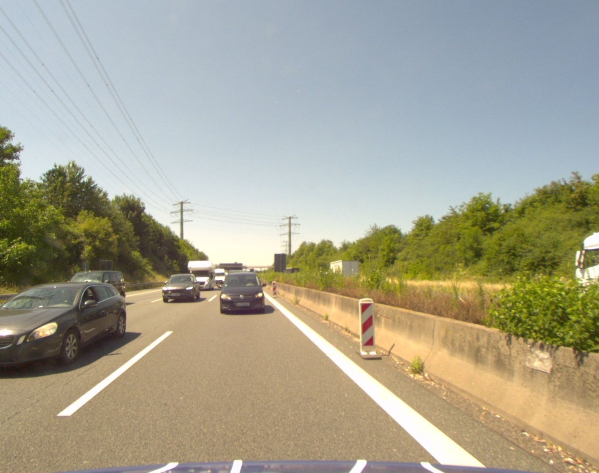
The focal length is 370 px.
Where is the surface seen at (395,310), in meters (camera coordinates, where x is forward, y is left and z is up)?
(7.46, -1.79, -1.47)

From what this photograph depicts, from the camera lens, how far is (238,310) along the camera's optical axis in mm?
13393

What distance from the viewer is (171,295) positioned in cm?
1938

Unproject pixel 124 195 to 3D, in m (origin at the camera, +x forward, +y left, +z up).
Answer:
(73.85, 37.63, 8.73)

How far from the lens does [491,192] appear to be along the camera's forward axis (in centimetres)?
5131

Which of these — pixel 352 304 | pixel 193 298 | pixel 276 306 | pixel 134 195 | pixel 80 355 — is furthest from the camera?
pixel 134 195

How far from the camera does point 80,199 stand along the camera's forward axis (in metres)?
48.3

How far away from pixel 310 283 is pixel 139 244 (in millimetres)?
54772

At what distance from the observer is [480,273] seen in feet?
138

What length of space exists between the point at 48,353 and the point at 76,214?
48.1 metres

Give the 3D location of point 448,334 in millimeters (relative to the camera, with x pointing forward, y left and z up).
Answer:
(5198, -1926, -1343)

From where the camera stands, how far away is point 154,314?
14364 mm

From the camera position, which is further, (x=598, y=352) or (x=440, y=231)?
(x=440, y=231)

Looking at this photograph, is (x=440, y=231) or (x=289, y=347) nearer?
(x=289, y=347)

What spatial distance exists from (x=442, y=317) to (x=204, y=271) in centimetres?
3615

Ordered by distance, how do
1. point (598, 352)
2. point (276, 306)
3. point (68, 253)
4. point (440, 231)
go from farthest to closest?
point (440, 231)
point (68, 253)
point (276, 306)
point (598, 352)

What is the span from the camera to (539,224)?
38.8m

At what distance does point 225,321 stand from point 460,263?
42.0 meters

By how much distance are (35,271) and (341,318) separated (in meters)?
24.6

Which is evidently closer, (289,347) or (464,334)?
(464,334)

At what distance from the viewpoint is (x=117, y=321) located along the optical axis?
8.16 metres

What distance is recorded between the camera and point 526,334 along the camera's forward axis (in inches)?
158

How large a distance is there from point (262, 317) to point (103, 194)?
1900 inches
